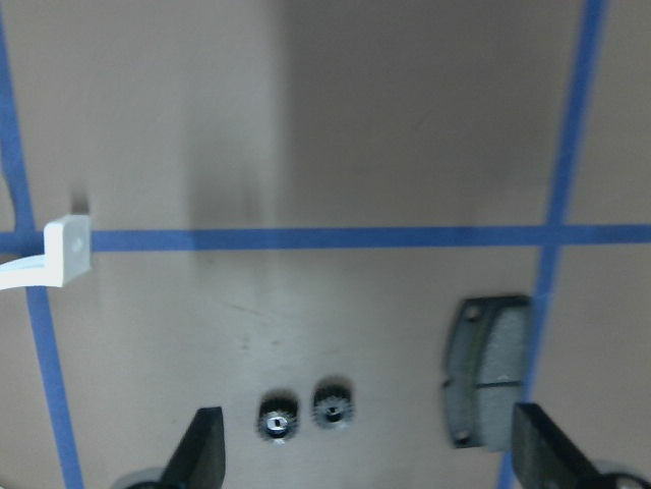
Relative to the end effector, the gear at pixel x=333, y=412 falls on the left.
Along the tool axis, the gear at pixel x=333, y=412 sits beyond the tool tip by 78 mm.
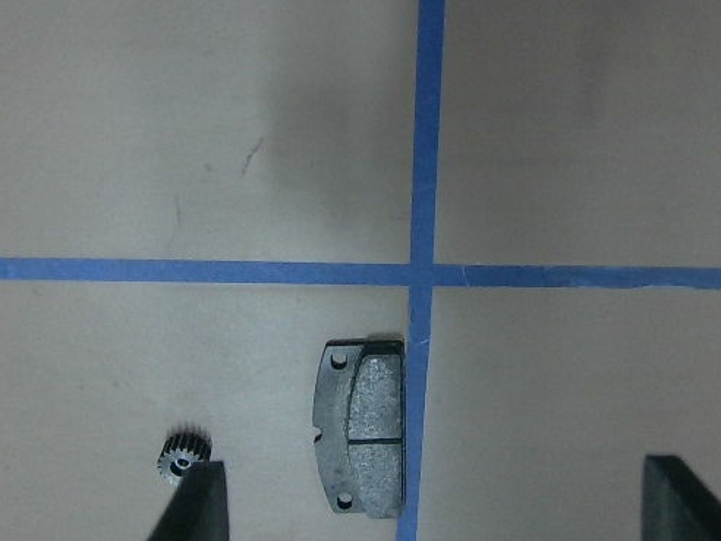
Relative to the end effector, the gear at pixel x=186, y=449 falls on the left.
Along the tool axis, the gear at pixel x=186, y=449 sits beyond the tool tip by 137 mm.
